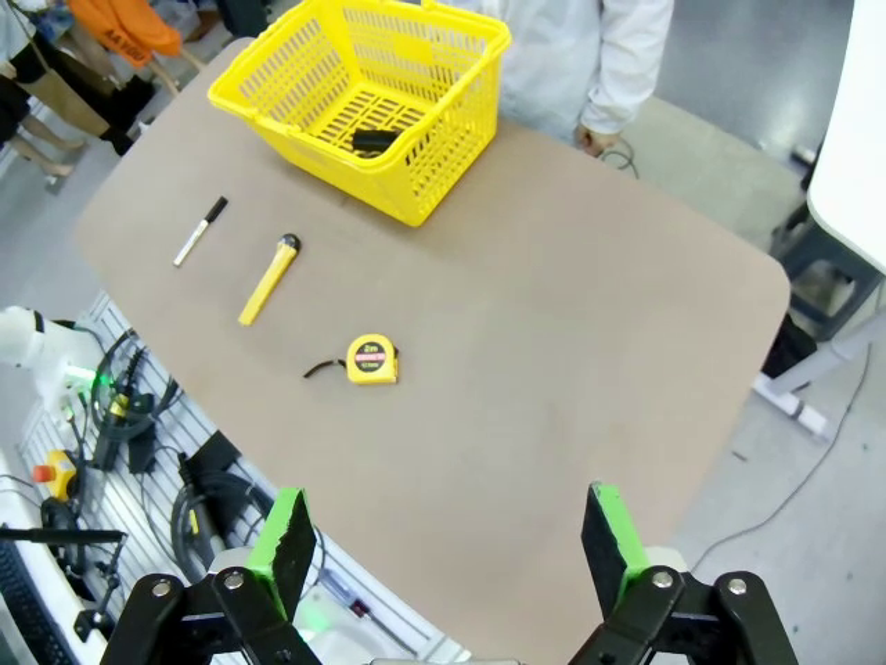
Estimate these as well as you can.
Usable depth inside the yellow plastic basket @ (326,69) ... 183 mm
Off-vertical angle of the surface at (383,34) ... 10 degrees
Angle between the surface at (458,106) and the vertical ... 16 degrees
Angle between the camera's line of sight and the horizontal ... 67 degrees
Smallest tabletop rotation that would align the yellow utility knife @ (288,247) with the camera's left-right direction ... 60 degrees
